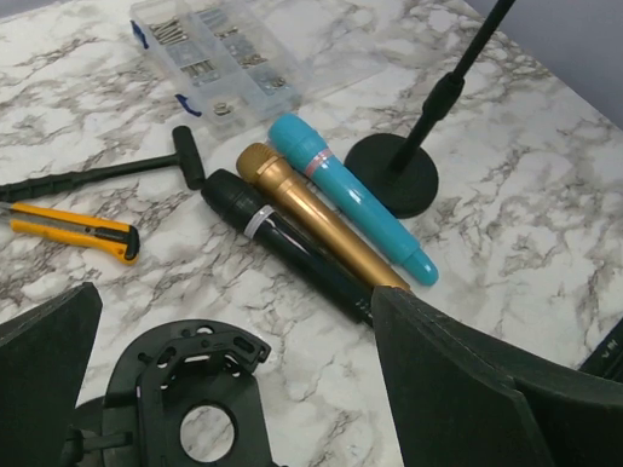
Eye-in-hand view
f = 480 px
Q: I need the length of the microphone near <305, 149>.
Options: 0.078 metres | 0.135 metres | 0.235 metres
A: 0.235 metres
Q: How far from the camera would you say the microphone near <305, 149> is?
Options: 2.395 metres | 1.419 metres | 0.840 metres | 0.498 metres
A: 0.498 metres
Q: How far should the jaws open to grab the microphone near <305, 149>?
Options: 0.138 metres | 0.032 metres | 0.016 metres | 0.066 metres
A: 0.032 metres
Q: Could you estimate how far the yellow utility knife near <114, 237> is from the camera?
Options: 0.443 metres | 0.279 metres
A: 0.443 metres
